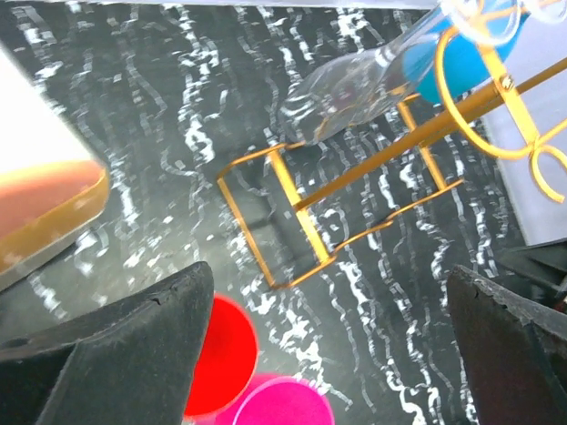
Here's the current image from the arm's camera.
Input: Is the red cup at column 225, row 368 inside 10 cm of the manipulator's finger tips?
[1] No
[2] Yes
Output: [1] No
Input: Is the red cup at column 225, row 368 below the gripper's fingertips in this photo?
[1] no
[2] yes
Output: [2] yes
